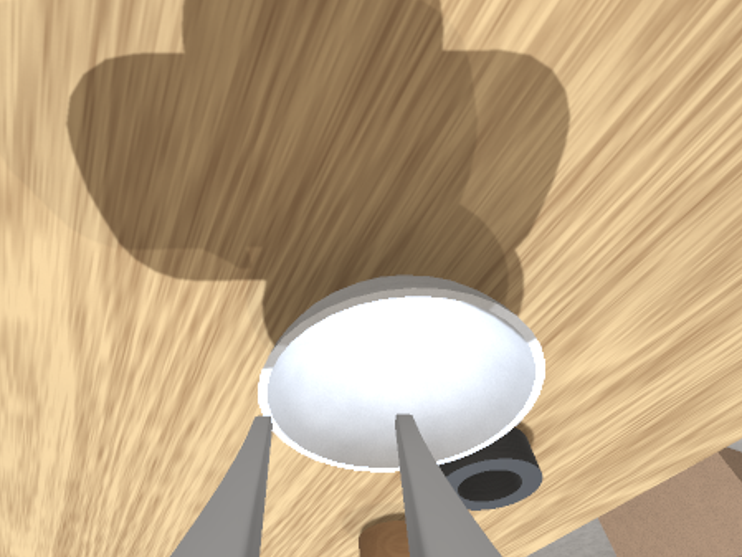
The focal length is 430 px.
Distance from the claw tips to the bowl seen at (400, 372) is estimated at 62 mm.
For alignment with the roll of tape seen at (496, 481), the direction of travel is right.
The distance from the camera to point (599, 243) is 147 mm.
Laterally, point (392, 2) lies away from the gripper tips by 15 mm to the right.
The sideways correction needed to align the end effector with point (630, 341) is 125 mm to the right.
